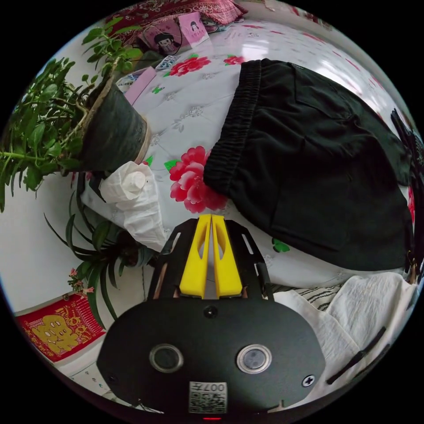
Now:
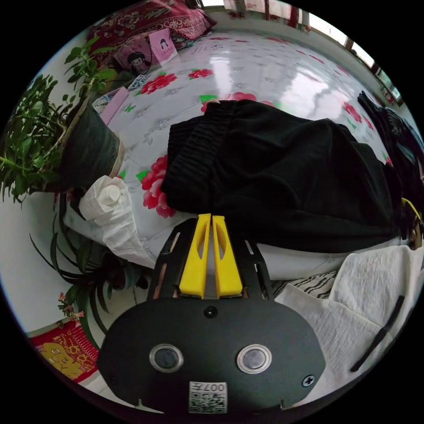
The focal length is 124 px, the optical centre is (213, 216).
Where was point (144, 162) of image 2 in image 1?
[173, 150]
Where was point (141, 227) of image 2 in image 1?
[166, 218]
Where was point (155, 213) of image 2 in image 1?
[183, 206]
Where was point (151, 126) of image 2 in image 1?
[183, 111]
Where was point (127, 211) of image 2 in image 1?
[153, 200]
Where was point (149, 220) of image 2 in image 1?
[175, 212]
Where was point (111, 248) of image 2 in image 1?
[132, 234]
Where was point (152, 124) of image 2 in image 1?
[184, 109]
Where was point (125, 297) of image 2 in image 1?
[133, 274]
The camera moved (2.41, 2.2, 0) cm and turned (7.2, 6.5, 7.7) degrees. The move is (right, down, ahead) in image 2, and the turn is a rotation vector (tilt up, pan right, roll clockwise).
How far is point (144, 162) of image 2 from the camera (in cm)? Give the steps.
Same point in image 1: (173, 150)
Lens distortion: too large to triangulate
Depth by eye: about 20.7 cm
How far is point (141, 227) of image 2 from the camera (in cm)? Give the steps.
Same point in image 1: (166, 218)
Lens distortion: too large to triangulate
Depth by eye: about 19.3 cm
